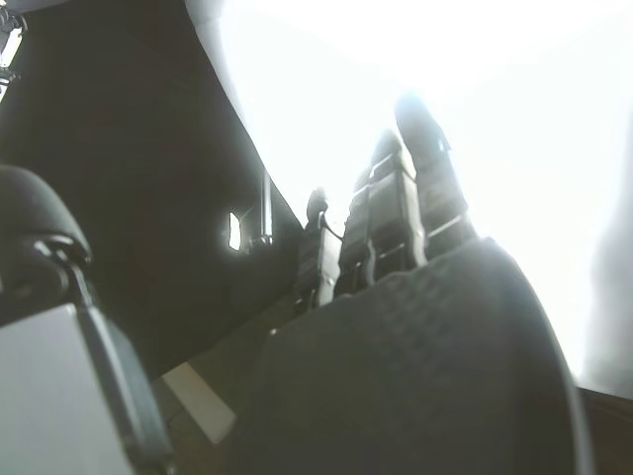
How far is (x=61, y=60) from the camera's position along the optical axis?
1.907 ft

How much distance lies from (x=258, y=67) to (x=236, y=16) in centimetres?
7.6

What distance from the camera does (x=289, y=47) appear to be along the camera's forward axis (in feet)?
1.544

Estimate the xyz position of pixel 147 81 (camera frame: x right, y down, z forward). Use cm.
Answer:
(-38.3, -34.4, 64.9)

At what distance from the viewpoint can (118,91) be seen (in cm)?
64.1

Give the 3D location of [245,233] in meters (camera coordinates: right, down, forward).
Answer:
(-0.184, -0.039, 0.646)

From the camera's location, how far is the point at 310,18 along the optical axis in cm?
42.6

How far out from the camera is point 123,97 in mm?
650

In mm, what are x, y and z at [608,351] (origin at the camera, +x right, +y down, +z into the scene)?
(382, 140, 454)

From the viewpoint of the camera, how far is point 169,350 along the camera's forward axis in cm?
109.1

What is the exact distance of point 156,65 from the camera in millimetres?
638

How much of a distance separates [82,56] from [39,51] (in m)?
0.066

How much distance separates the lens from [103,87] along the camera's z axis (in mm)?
629

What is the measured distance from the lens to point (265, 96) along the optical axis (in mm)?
558
